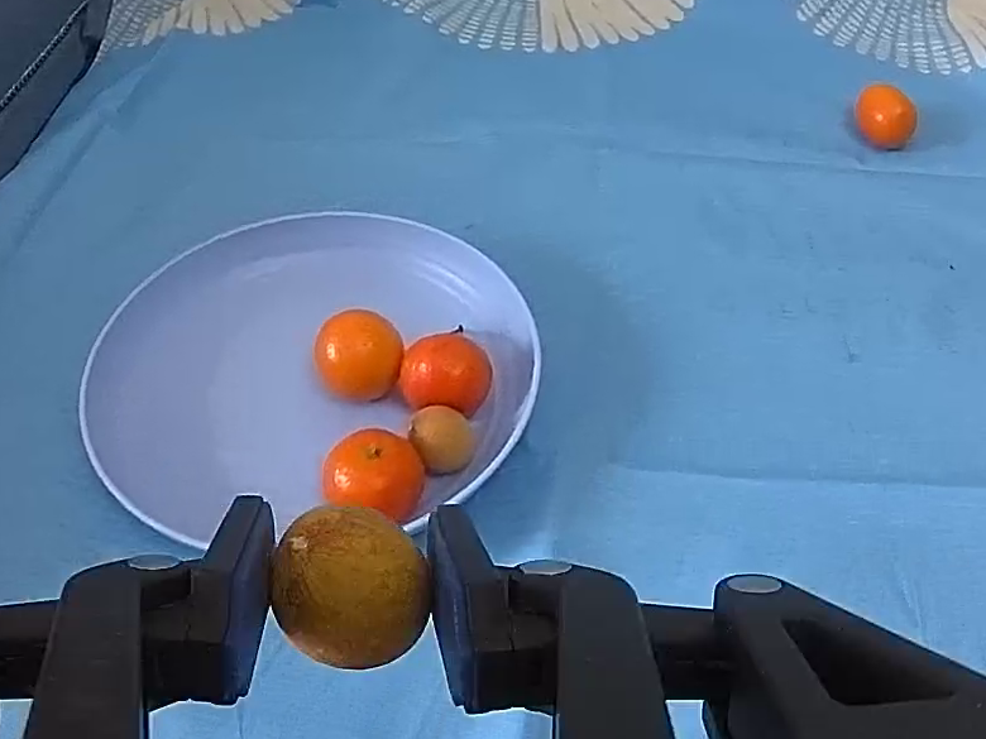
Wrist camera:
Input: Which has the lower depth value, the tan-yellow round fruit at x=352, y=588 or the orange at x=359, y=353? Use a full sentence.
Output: Of the tan-yellow round fruit at x=352, y=588 and the orange at x=359, y=353, the one in front from the camera's view is the tan-yellow round fruit.
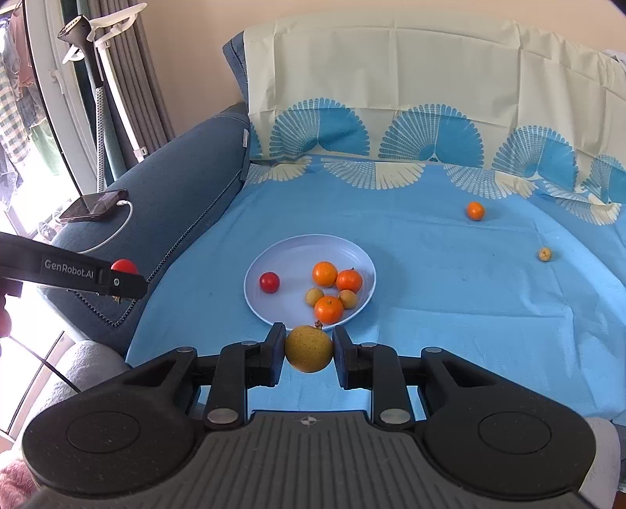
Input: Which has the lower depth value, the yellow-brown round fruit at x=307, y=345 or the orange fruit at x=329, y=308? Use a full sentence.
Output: Of the yellow-brown round fruit at x=307, y=345 and the orange fruit at x=329, y=308, the one in front from the camera's view is the yellow-brown round fruit.
